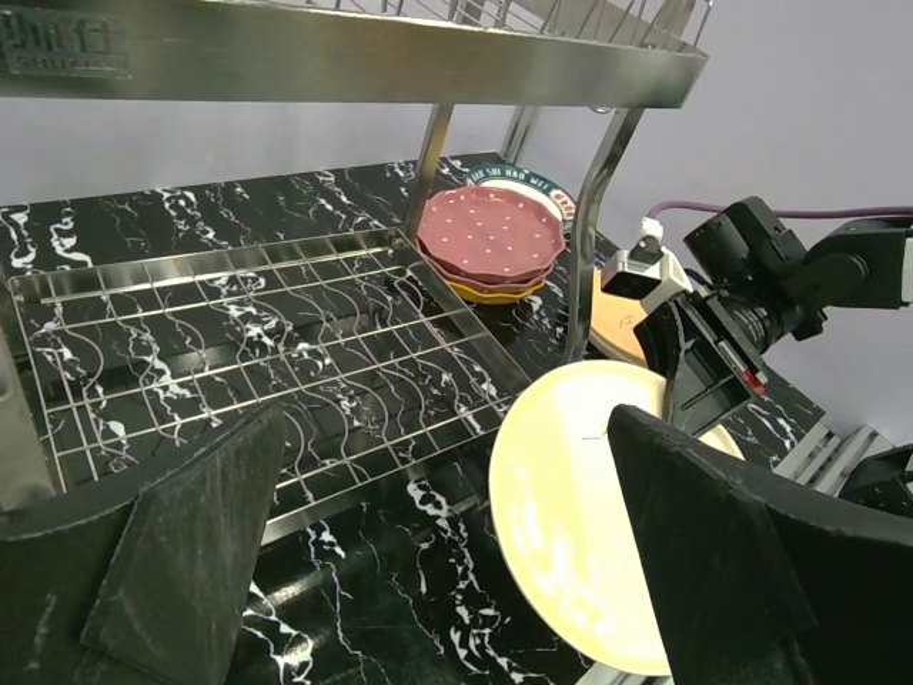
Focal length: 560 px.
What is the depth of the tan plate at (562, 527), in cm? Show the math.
Actual size ≈ 19.5 cm
Edge pixels: (575, 365), (581, 651)
Size in the image = √((581 - 575)² + (651 - 365)²) = 286 px
Distance from the camera = focal length · actual size / size in the image = 560 · 19.5 / 286 = 38.2 cm
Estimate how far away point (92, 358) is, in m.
0.49
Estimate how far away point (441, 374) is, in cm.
60.0
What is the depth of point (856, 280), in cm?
39.8
